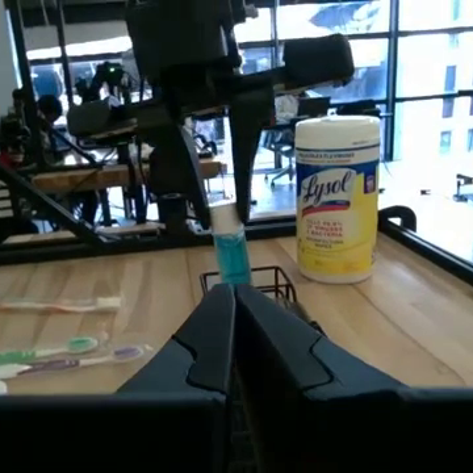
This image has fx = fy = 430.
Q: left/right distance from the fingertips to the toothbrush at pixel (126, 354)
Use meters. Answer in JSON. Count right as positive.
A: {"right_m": -0.086}
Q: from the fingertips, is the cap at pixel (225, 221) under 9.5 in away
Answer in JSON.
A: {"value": true}
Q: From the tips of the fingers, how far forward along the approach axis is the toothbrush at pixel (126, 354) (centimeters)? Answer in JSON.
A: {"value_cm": 28.0}
